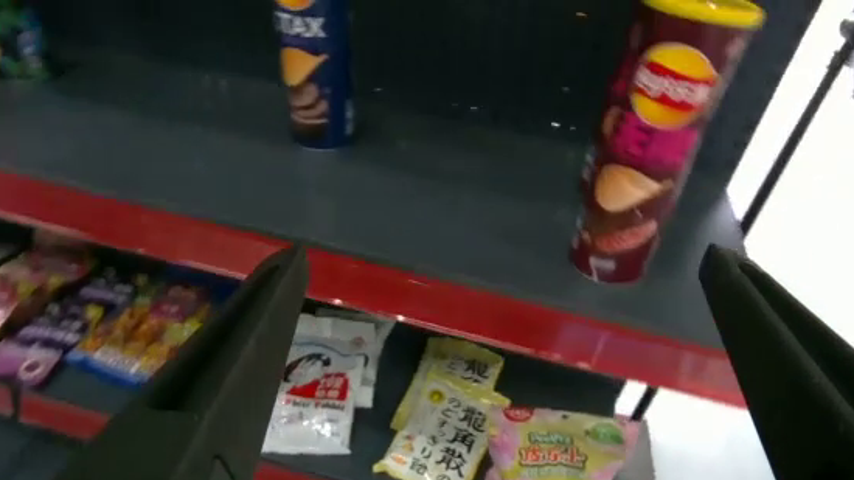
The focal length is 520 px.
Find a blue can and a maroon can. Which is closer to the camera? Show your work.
Blue can: pixel (312, 70), depth ≈ 47.1 cm
Maroon can: pixel (649, 148), depth ≈ 32.9 cm
Depths: 32.9 < 47.1
Closer to the camera: maroon can
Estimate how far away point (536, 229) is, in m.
0.458
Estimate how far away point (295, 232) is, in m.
0.414
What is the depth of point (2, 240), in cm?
98.6
